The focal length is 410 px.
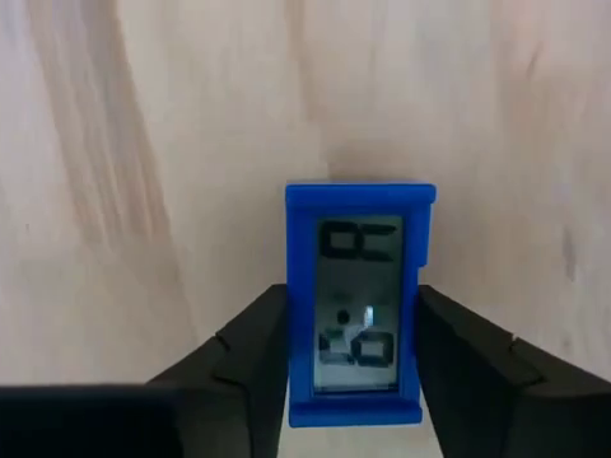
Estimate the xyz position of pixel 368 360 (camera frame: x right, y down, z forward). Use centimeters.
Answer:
(1.6, 3.3, 10.2)

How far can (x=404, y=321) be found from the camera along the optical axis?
0.323 feet

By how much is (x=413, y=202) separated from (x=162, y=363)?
8.7 cm

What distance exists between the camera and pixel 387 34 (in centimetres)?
10.3

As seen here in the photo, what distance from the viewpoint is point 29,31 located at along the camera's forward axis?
0.110 metres

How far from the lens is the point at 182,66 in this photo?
4.28 inches

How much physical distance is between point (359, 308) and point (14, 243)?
10.2 centimetres

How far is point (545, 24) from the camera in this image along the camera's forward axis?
10.0cm

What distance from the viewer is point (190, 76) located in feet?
0.358

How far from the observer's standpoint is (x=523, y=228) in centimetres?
10.8

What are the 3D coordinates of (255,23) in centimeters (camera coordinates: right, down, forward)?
(-1.3, -5.3, 10.6)

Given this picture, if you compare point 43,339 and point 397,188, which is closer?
point 397,188

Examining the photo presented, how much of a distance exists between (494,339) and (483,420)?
14 millimetres

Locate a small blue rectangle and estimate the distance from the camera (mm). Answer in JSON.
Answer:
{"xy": [360, 303], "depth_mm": 100}

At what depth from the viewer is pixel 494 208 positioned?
10.8cm

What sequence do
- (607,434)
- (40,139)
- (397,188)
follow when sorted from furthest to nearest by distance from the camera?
(40,139)
(397,188)
(607,434)

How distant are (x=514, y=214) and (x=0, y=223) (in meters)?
0.145

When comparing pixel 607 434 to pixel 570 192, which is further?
pixel 570 192
